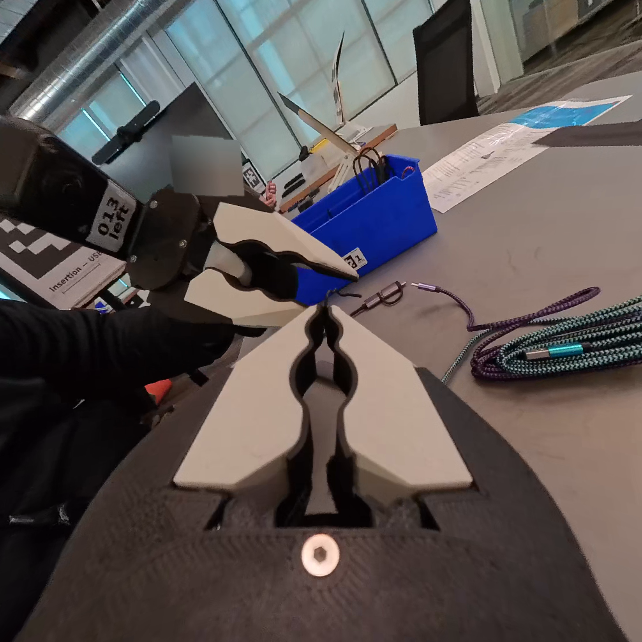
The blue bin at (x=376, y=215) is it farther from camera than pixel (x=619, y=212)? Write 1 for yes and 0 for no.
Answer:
1
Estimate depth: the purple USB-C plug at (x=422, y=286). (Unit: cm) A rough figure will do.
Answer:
32 cm
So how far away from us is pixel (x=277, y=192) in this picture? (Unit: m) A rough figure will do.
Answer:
4.71 m
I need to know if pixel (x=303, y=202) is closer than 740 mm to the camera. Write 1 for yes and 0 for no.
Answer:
0
